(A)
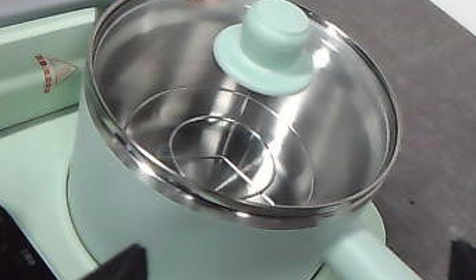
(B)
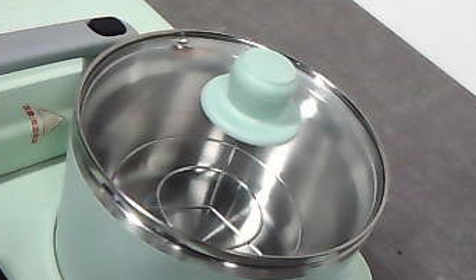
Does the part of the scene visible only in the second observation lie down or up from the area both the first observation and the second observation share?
up
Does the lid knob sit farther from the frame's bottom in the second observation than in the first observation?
no
